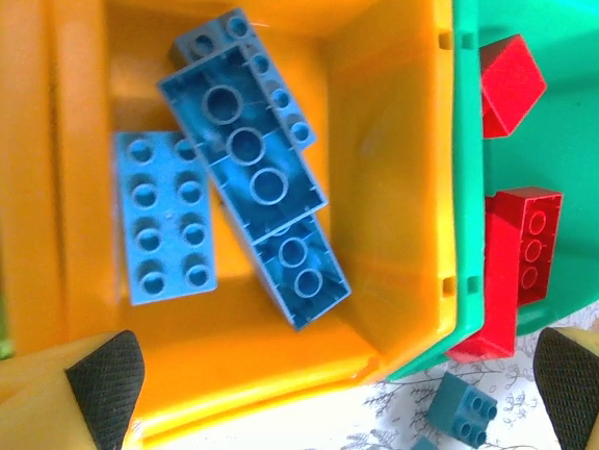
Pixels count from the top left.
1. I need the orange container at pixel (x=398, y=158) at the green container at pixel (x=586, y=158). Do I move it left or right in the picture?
Right
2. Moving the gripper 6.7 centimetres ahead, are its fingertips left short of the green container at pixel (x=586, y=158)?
Yes
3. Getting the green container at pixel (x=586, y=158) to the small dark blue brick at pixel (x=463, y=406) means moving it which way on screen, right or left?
Left
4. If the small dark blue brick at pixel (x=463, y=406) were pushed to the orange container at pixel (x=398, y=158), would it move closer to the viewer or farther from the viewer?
Closer
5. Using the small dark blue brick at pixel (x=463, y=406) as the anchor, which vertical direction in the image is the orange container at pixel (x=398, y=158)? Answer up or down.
Up
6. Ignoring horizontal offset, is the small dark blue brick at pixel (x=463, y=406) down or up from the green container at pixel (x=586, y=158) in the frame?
Down
